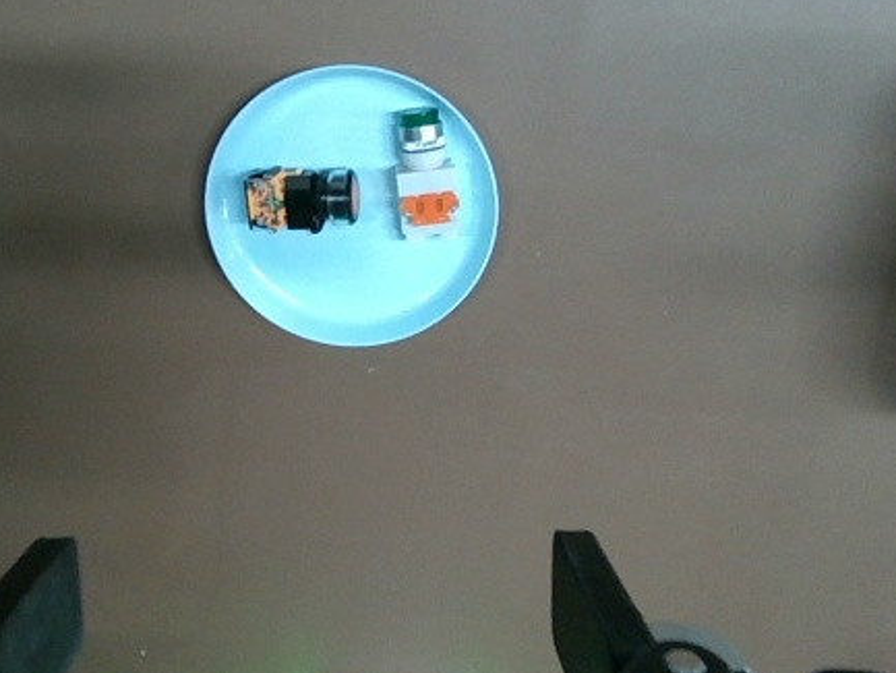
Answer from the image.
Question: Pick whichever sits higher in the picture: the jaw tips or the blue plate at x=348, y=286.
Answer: the blue plate at x=348, y=286

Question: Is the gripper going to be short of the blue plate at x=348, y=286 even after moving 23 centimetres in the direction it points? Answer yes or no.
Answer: yes

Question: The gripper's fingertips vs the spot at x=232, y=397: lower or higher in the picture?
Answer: lower

